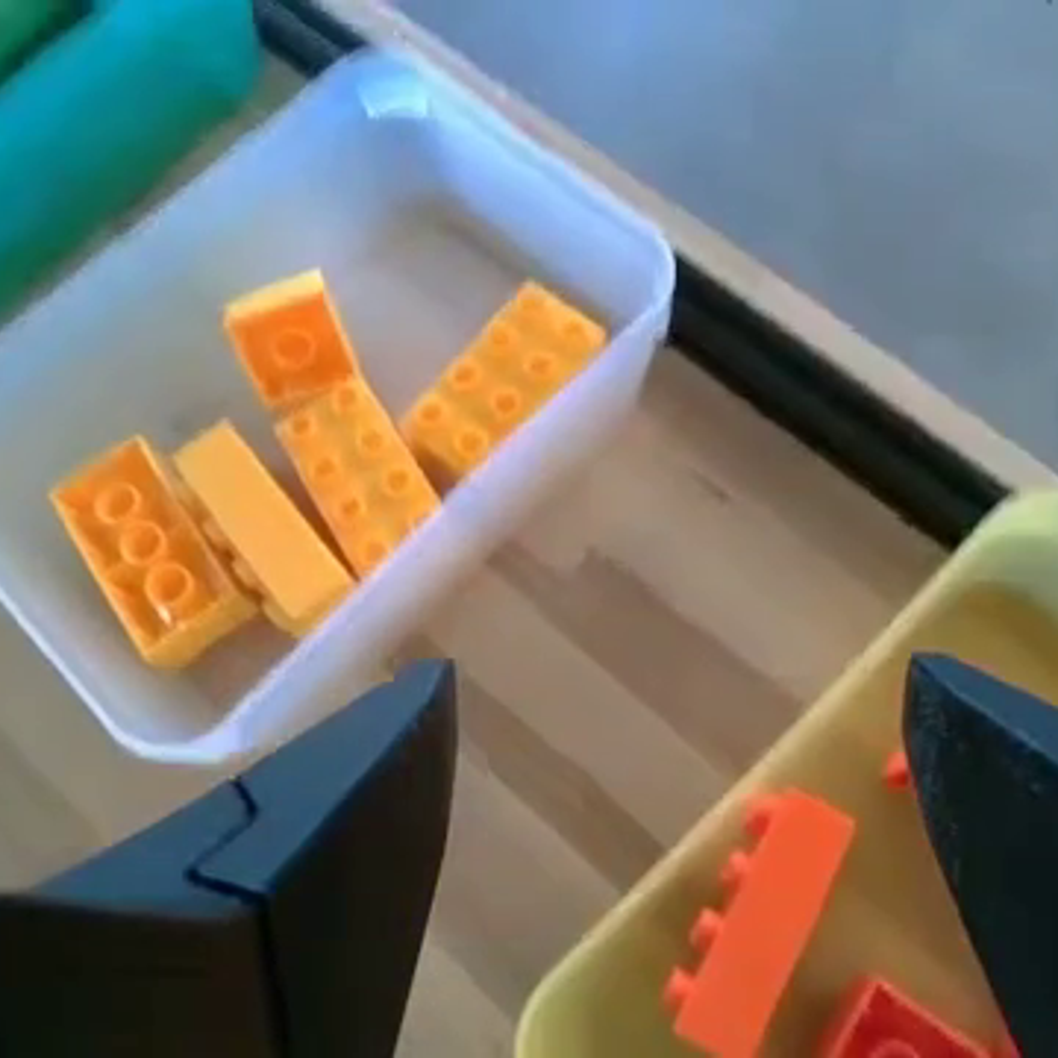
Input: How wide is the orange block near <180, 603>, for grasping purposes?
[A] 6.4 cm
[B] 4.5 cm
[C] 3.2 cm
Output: C
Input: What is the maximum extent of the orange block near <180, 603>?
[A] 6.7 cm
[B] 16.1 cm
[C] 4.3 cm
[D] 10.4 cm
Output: A
